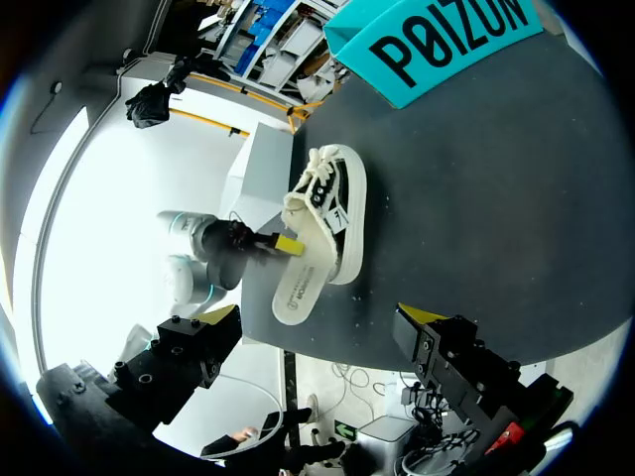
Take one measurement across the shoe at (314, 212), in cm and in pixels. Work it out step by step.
Actual size ≈ 13.3 cm
Endpoints: (283, 211), (363, 216)
Size in pixels = √((363 - 283)² + (216 - 211)²) = 80 px
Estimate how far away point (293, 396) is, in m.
1.54
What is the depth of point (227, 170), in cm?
176.5
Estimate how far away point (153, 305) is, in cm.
114.4
